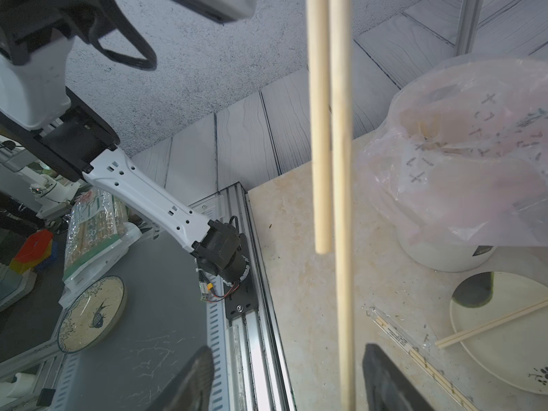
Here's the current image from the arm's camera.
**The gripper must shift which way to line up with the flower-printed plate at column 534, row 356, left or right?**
right

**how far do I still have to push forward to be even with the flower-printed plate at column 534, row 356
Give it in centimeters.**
about 13 cm

